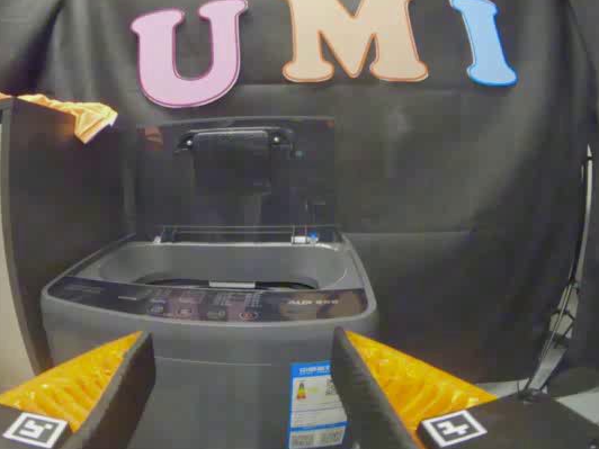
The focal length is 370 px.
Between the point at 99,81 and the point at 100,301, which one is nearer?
the point at 100,301

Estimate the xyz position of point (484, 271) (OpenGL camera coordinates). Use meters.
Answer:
(0.448, -0.138, -0.806)

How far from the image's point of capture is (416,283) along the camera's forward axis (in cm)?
80.9

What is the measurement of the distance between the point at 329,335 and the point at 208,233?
0.343 meters

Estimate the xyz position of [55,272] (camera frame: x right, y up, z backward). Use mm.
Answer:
(-292, -75, -376)

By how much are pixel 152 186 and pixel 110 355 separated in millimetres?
753

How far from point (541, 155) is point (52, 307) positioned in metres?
0.998

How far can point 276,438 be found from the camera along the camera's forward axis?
13.52 inches

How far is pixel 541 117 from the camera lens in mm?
732

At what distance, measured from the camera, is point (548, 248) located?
0.799 m

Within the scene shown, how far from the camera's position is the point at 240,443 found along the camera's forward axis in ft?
1.127

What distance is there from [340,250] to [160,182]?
0.496 metres

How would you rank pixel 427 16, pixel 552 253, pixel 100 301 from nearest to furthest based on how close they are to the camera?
pixel 100 301 → pixel 427 16 → pixel 552 253

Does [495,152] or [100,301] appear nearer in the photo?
[100,301]

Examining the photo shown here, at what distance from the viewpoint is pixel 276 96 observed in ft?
2.429

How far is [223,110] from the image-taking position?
0.761 metres

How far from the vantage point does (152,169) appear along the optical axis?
0.797 meters

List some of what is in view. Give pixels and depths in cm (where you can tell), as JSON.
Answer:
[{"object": "orange cloth", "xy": [64, 108]}, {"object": "washer", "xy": [211, 358], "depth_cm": 32.0}]
